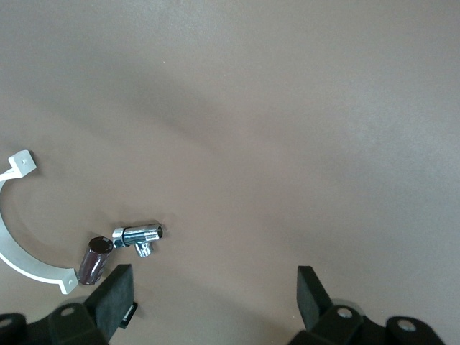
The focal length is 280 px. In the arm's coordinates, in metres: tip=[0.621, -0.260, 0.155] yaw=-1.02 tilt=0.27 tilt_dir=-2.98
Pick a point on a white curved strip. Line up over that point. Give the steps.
White curved strip: pixel (21, 251)
Going straight down, the gripper lands at: (237, 183)
Offset right in the picture ≈ -0.306 m
Offset up in the picture ≈ -0.112 m
Picture right, in the arm's axes = (cos(yaw), sin(yaw)) = (cos(-1.02), sin(-1.02)) = (0.523, -0.852)
Picture up, in the arm's axes = (-sin(yaw), cos(yaw)) = (0.852, 0.523)
Move = offset right × picture right + offset up × picture up = -0.306 × (0.523, -0.852) + (-0.112) × (0.852, 0.523) = (-0.255, 0.202) m
Goal = tip + move = (0.621, -0.260) + (-0.255, 0.202) = (0.366, -0.058) m
Distance to move = √((-0.255)² + 0.202²) = 0.325 m
Lined up to begin with (within 0.02 m)? 0.325 ≥ 0.02, so no
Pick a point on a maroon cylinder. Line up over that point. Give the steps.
Maroon cylinder: pixel (94, 260)
Going straight down, the gripper lands at: (237, 183)
Offset right in the picture ≈ -0.178 m
Offset up in the picture ≈ -0.099 m
Picture right, in the arm's axes = (cos(yaw), sin(yaw)) = (cos(-1.02), sin(-1.02)) = (0.523, -0.852)
Picture up, in the arm's axes = (-sin(yaw), cos(yaw)) = (0.852, 0.523)
Move = offset right × picture right + offset up × picture up = -0.178 × (0.523, -0.852) + (-0.099) × (0.852, 0.523) = (-0.177, 0.100) m
Goal = tip + move = (0.621, -0.260) + (-0.177, 0.100) = (0.444, -0.160) m
Distance to move = √((-0.177)² + 0.100²) = 0.203 m
Lined up to begin with (within 0.02 m)? 0.203 ≥ 0.02, so no
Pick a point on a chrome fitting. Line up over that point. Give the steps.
Chrome fitting: pixel (138, 234)
Going straight down, the gripper lands at: (237, 183)
Offset right in the picture ≈ -0.120 m
Offset up in the picture ≈ -0.064 m
Picture right, in the arm's axes = (cos(yaw), sin(yaw)) = (cos(-1.02), sin(-1.02)) = (0.523, -0.852)
Picture up, in the arm's axes = (-sin(yaw), cos(yaw)) = (0.852, 0.523)
Move = offset right × picture right + offset up × picture up = -0.120 × (0.523, -0.852) + (-0.064) × (0.852, 0.523) = (-0.117, 0.069) m
Goal = tip + move = (0.621, -0.260) + (-0.117, 0.069) = (0.504, -0.191) m
Distance to move = √((-0.117)² + 0.069²) = 0.136 m
Lined up to begin with (within 0.02 m)? 0.136 ≥ 0.02, so no
